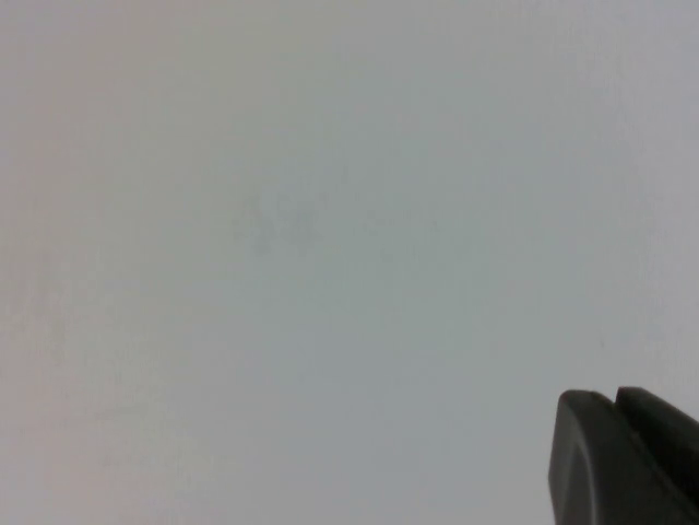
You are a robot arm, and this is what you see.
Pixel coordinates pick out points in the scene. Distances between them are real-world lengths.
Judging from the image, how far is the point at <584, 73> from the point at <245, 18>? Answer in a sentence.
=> It's about 241 mm.
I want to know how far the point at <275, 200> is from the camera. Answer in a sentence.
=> Its depth is about 464 mm.
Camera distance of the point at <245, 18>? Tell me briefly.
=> Around 461 mm.
